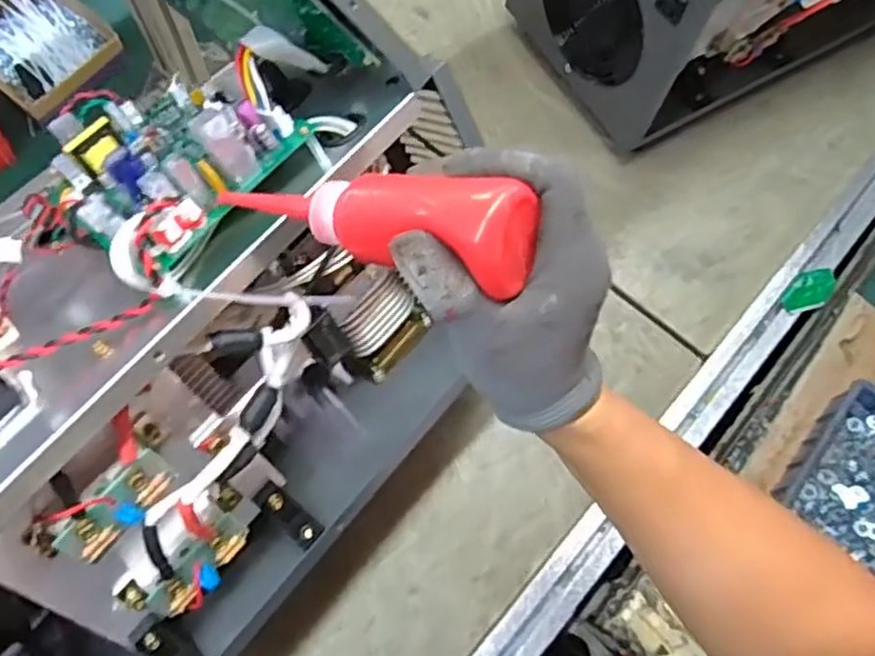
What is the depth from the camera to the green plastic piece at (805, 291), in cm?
68.7
